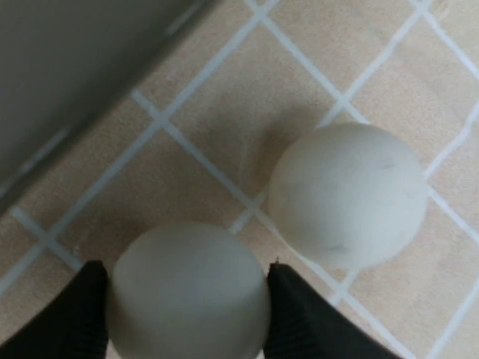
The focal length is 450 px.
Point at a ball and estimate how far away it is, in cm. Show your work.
Position in the image: (349, 188)
Edges: (345, 268), (350, 124)
Span in pixels = sqrt((350 - 345)^2 + (268 - 124)^2) = 144 px
Physical span ≈ 3.8 cm
Distance from the camera = focal length * physical span / span in pixels = 450 * 3.8 / 144 = 11.9 cm
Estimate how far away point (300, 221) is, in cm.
11.8
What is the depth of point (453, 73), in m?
0.164
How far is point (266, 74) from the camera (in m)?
0.147
